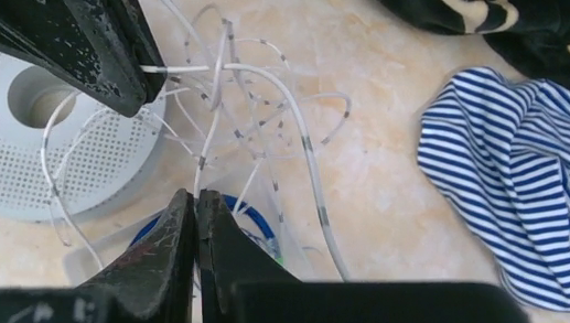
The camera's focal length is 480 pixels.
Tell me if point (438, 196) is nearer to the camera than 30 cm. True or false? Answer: False
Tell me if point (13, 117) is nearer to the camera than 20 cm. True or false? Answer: False
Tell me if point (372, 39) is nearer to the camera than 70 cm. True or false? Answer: True
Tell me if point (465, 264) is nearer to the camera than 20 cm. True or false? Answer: False
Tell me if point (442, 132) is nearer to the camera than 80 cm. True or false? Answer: True
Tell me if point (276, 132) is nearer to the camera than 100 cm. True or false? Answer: True
